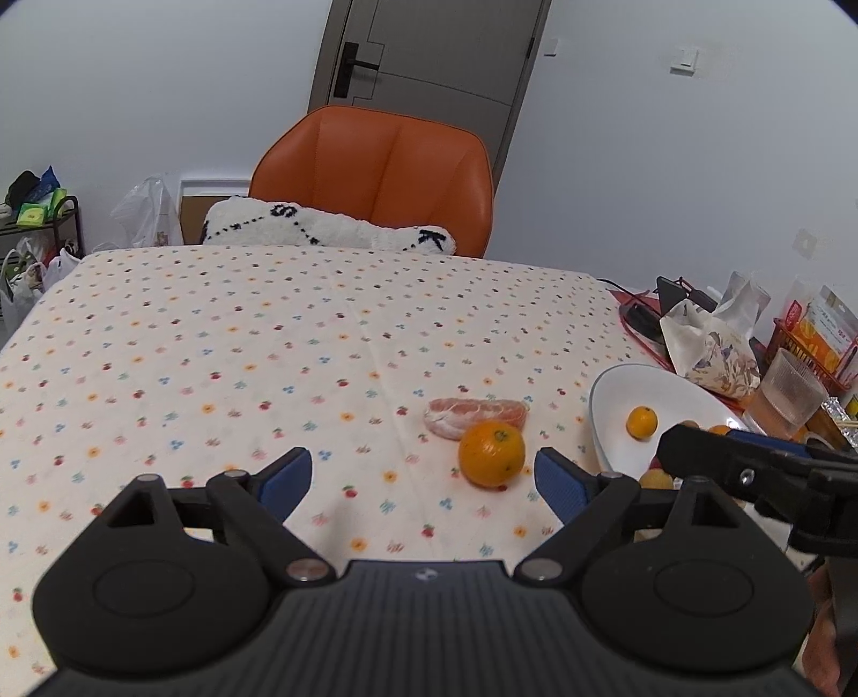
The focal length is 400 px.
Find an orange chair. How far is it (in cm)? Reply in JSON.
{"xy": [376, 177], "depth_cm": 73.9}
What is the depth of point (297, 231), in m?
0.649
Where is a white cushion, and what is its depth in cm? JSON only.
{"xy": [327, 228], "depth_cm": 66.6}
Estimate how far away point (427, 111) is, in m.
1.427
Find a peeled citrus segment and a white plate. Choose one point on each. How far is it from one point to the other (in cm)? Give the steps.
Peeled citrus segment: at (475, 415), depth ≈ 24.3 cm
White plate: at (676, 391), depth ≈ 30.8 cm
Difference across the image ≈ 19.5 cm
Depth difference = 30.8 - 24.3 = 6.5 cm
Total distance = √(difference across the image² + depth difference²) = √(19.5² + 6.5²) = 20.6 cm
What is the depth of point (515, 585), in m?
0.056
